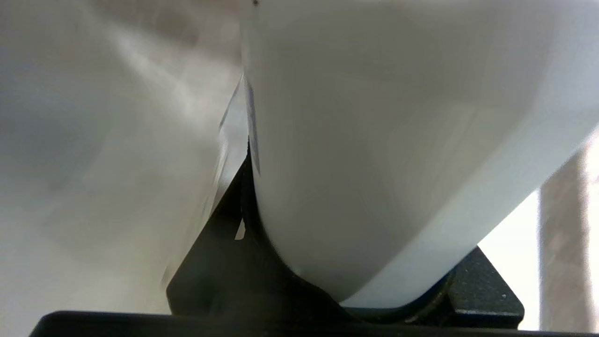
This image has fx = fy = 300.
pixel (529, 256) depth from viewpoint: 25.9 cm
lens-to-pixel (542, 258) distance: 25.9 cm
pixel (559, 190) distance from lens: 26.6 cm
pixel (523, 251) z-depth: 26.1 cm
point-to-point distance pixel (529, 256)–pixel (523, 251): 0.7 cm
